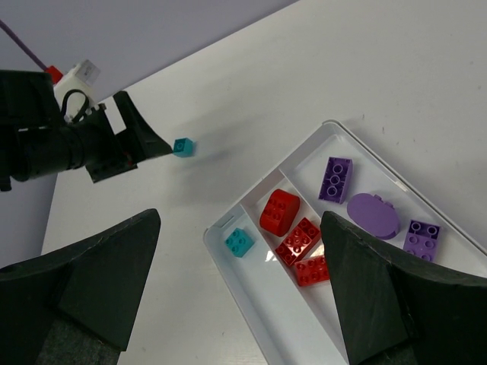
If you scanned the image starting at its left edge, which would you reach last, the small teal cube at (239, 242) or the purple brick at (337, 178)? the purple brick
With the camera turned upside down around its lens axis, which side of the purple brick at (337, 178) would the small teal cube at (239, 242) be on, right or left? right
